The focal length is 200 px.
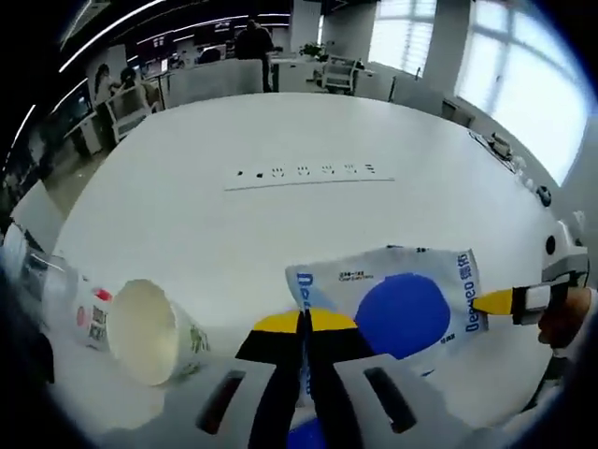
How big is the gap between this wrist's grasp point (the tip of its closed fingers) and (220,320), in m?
0.094

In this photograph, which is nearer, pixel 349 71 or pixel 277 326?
pixel 277 326

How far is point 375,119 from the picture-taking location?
21.15 inches

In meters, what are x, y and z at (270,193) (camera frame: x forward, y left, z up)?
(0.274, 0.049, 0.042)

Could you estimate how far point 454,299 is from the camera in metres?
0.147

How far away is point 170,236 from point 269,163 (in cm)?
19.7

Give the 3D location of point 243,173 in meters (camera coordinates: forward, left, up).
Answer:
(0.300, 0.099, 0.079)

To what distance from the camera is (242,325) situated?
0.158 metres

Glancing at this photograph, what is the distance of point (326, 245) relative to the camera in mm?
226

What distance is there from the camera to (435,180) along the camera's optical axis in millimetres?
348

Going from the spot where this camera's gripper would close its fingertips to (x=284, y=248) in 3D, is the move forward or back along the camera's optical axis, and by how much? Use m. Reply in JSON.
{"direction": "forward", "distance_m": 0.094}

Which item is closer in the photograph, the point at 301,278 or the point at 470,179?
the point at 301,278

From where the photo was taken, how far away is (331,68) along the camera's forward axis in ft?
7.438

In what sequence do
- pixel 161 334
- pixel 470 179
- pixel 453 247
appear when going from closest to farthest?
1. pixel 161 334
2. pixel 453 247
3. pixel 470 179

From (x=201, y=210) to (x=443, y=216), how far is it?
0.380 metres

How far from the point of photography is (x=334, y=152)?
361mm

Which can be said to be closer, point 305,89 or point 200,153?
point 200,153

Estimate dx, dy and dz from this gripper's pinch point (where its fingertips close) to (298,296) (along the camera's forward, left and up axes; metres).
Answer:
(0.049, 0.003, -0.017)

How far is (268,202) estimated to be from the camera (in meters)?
0.262

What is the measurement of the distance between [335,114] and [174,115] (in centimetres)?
55.8

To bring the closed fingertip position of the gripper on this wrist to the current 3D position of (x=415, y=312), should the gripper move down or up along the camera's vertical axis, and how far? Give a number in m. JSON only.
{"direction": "down", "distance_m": 0.026}

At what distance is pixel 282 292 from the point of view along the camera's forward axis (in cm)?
18.4

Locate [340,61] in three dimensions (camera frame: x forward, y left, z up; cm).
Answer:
(218.6, -53.0, 241.5)

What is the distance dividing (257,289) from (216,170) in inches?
8.61

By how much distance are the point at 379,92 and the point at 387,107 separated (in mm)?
2548

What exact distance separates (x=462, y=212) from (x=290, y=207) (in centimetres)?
32.7

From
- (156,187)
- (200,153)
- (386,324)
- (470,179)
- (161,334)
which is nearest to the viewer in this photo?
(161,334)
